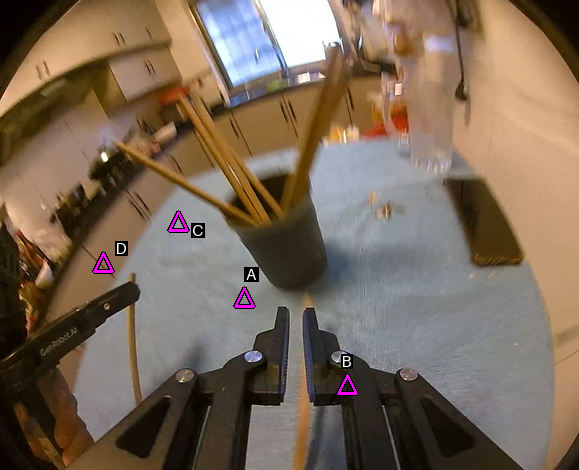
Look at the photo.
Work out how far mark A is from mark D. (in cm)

104.9 cm

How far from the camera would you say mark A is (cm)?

Around 25.5 cm.

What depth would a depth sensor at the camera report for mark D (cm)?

Close to 81.3 cm.

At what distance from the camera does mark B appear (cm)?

It's about 6.8 cm away.

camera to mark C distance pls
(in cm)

Approximately 43.5 cm.

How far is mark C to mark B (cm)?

approx 47.1 cm

